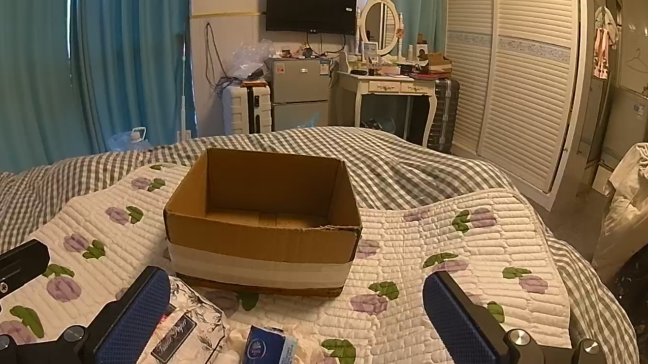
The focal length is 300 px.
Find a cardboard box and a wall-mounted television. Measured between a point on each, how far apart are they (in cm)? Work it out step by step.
Cardboard box: at (231, 212), depth ≈ 49.0 cm
Wall-mounted television: at (297, 4), depth ≈ 196.1 cm
Offset in the image plane ≈ 136.5 cm
Depth offset = 196.1 - 49.0 = 147.1 cm
Total distance = sqrt(offset in the image plane^2 + depth offset^2) = sqrt(136.5^2 + 147.1^2) = 200.7 cm
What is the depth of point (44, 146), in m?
1.23
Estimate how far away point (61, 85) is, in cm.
145.4
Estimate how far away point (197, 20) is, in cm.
188.1
